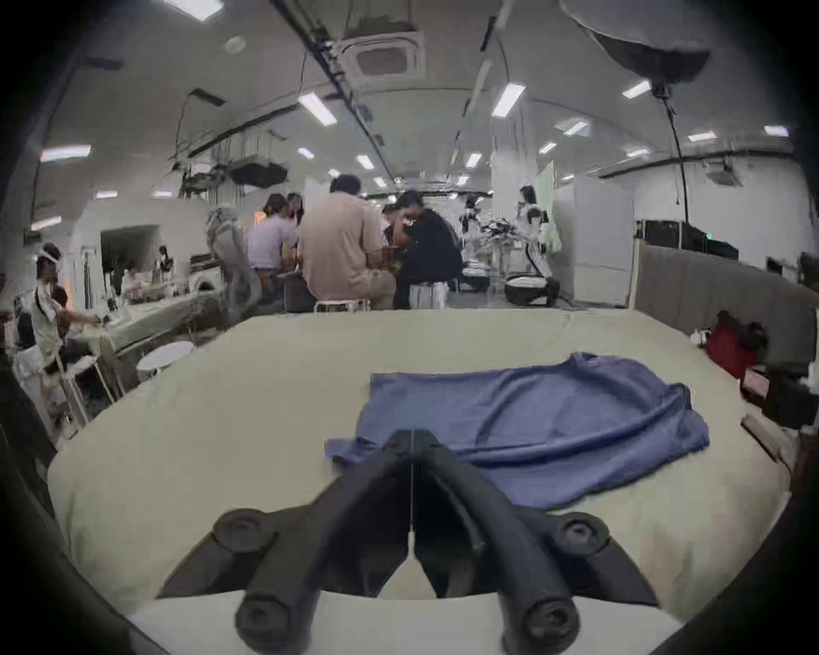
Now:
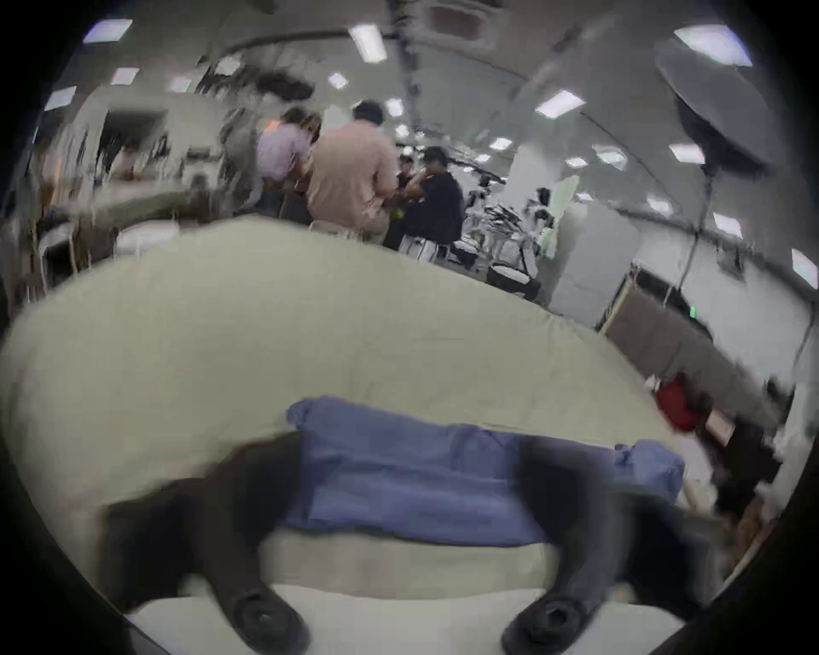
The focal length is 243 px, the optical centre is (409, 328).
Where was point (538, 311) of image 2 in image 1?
[558, 316]
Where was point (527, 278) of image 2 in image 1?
[544, 280]
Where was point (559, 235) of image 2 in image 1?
[558, 225]
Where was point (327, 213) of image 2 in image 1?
[329, 290]
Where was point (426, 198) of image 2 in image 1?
[418, 241]
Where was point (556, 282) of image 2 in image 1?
[572, 272]
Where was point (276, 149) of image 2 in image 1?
[264, 241]
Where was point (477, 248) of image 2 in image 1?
[487, 269]
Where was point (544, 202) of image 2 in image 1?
[532, 200]
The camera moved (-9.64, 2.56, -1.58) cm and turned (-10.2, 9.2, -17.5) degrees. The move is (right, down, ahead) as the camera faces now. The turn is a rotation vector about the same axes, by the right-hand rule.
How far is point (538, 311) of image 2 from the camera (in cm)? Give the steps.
Same point in image 1: (558, 316)
Lens distortion: too large to triangulate
Depth ~ 96.2 cm
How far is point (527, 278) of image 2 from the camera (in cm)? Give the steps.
Same point in image 1: (544, 280)
Lens distortion: too large to triangulate
Depth ~ 287.1 cm
